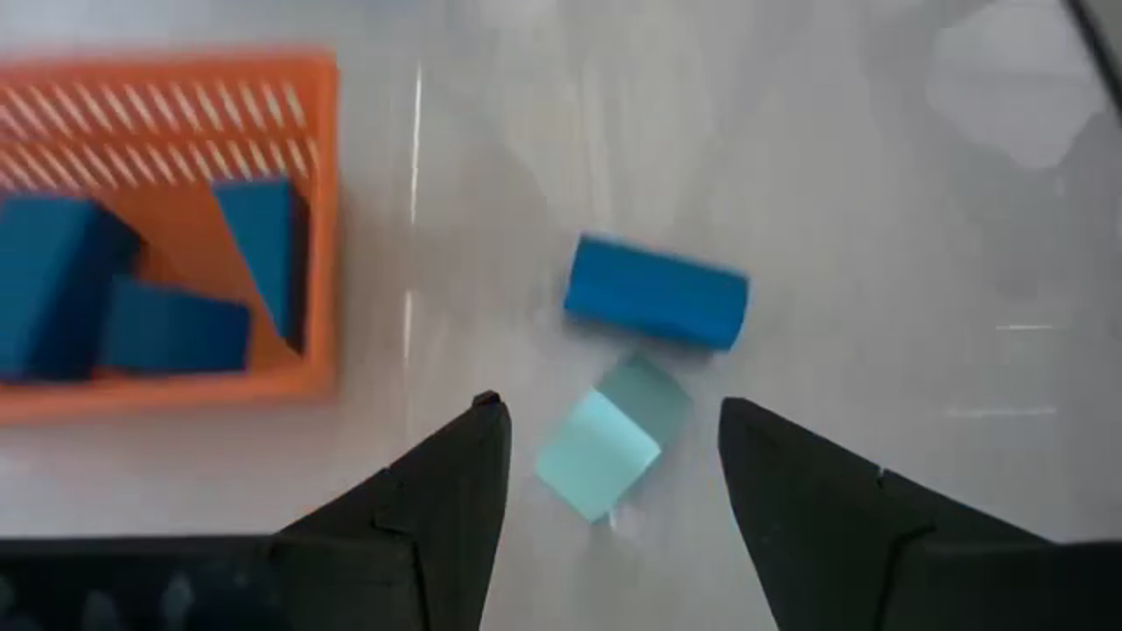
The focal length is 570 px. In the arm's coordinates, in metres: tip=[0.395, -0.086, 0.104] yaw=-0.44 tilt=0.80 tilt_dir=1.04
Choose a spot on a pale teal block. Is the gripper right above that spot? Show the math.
Pale teal block: pixel (596, 454)
Where the gripper would land: (572, 495)
Offset right in the picture: about 0.007 m
Offset up in the picture: about 0.011 m
Picture right, in the arm's axes = (cos(yaw), sin(yaw)) = (cos(-0.44), sin(-0.44)) = (0.905, -0.426)
Picture up, in the arm's axes = (-sin(yaw), cos(yaw)) = (0.426, 0.905)
Move = offset right * picture right + offset up * picture up = 0.007 * (0.905, -0.426) + 0.011 * (0.426, 0.905) = (0.011, 0.007) m
New position = tip + move = (0.395, -0.086) + (0.011, 0.007) = (0.406, -0.079) m
Length of the move = sqrt(0.011^2 + 0.007^2) = 0.013 m
Lined up (within 0.02 m)? 0.013 < 0.02, so yes
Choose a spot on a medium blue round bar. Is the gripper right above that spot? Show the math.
Medium blue round bar: pixel (658, 297)
Where the gripper would land: (572, 495)
Offset right in the picture: about 0.028 m
Offset up in the picture: about 0.064 m
Picture right, in the arm's axes = (cos(yaw), sin(yaw)) = (cos(-0.44), sin(-0.44)) = (0.905, -0.426)
Picture up, in the arm's axes = (-sin(yaw), cos(yaw)) = (0.426, 0.905)
Move = offset right * picture right + offset up * picture up = 0.028 * (0.905, -0.426) + 0.064 * (0.426, 0.905) = (0.053, 0.046) m
New position = tip + move = (0.395, -0.086) + (0.053, 0.046) = (0.448, -0.040) m
Length of the move = sqrt(0.053^2 + 0.046^2) = 0.070 m
Lined up (within 0.02 m)? 0.070 >= 0.02, so no
